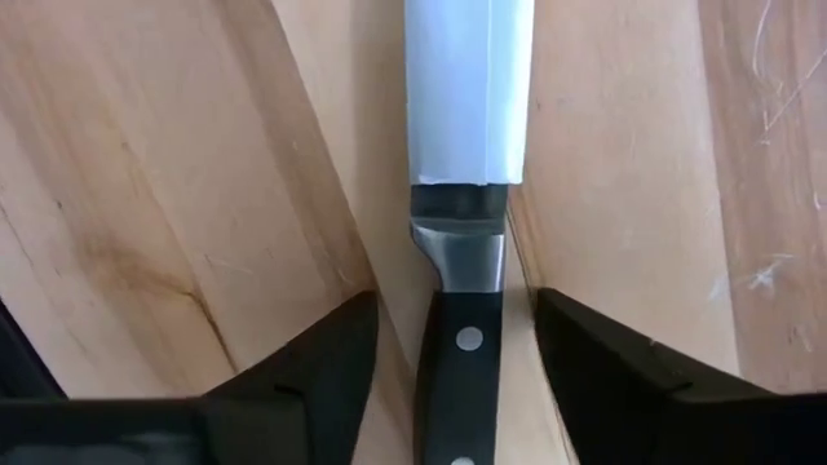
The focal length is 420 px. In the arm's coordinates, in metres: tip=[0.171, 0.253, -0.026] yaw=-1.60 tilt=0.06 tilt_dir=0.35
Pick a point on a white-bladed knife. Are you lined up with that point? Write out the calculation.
White-bladed knife: pixel (459, 342)
Spot straight below the gripper: (462, 305)
Gap right in the picture ≈ -0.002 m
Gap up in the picture ≈ 0.004 m
Picture right, in the arm's axes = (cos(yaw), sin(yaw)) = (cos(-1.60), sin(-1.60)) = (-0.029, -1.000)
Picture up, in the arm's axes = (-sin(yaw), cos(yaw)) = (1.000, -0.029)
Move = gap right × picture right + gap up × picture up = -0.002 × (-0.029, -1.000) + 0.004 × (1.000, -0.029) = (0.004, 0.002) m
Goal = tip + move = (0.171, 0.253) + (0.004, 0.002) = (0.175, 0.255) m
Length of the move = √(0.004² + 0.002²) = 0.004 m
Lined up (within 0.02 m)? 0.004 < 0.02, so yes
